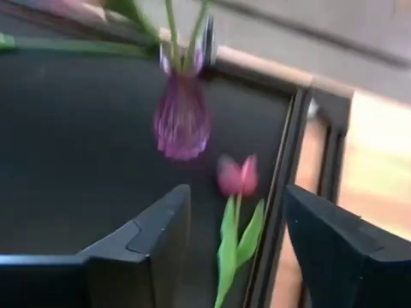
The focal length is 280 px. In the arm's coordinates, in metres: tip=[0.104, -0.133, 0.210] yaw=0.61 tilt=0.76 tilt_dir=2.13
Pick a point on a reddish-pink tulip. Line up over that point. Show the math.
Reddish-pink tulip: at (237, 174)
Going straight down, the gripper lands at: (217, 243)
Gap right in the image ≈ 0.021 m
Gap up in the image ≈ 0.073 m
Image right, in the arm's axes = (cos(yaw), sin(yaw)) = (cos(0.61), sin(0.61)) = (0.820, 0.573)
Image up, in the arm's axes = (-sin(yaw), cos(yaw)) = (-0.573, 0.820)
Move = gap right × image right + gap up × image up = 0.021 × (0.820, 0.573) + 0.073 × (-0.573, 0.820) = (-0.025, 0.072) m
Target = tip + move = (0.104, -0.133) + (-0.025, 0.072) = (0.079, -0.061) m
Length of the move = √((-0.025)² + 0.072²) = 0.076 m
Lined up to begin with (within 0.02 m)? 0.076 ≥ 0.02, so no
